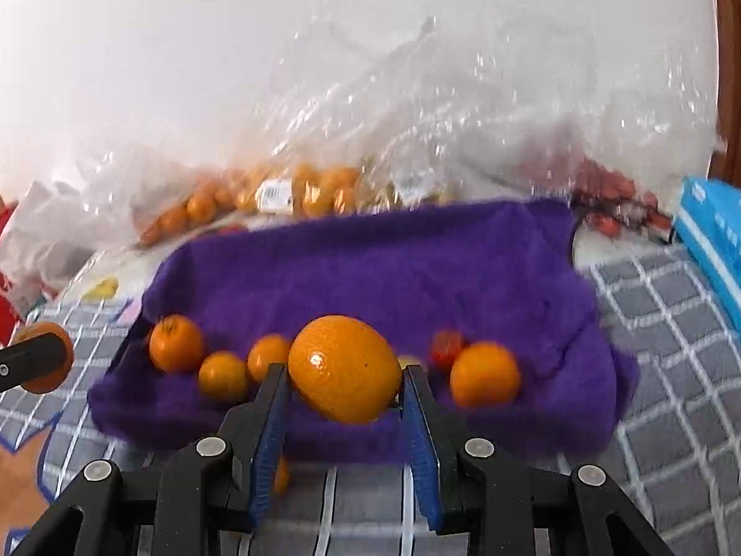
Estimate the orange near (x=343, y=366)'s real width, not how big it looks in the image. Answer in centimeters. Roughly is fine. Just about 3 centimeters.
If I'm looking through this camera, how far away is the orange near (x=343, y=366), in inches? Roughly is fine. About 4 inches.
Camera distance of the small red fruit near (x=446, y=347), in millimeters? Somewhere near 220 millimeters.
